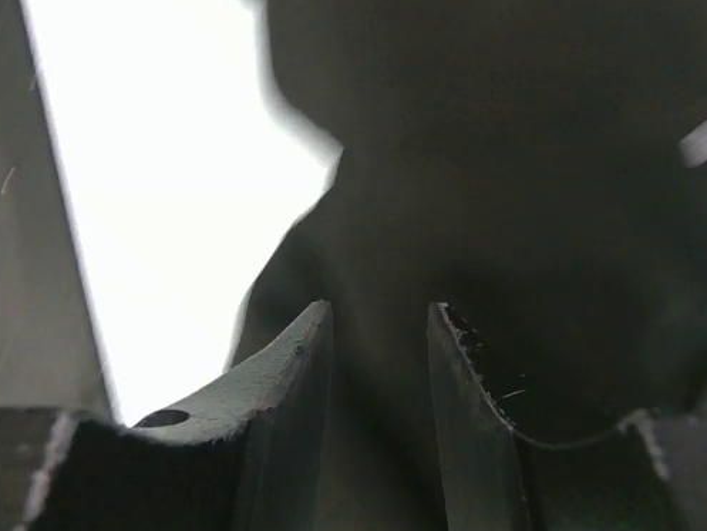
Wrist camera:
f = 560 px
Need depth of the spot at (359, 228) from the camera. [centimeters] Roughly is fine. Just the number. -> 23
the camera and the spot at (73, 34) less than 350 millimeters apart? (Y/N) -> Y
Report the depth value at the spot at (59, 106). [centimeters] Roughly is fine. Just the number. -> 29
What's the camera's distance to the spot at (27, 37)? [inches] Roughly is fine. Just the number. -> 11
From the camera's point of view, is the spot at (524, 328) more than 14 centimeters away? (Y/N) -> Y
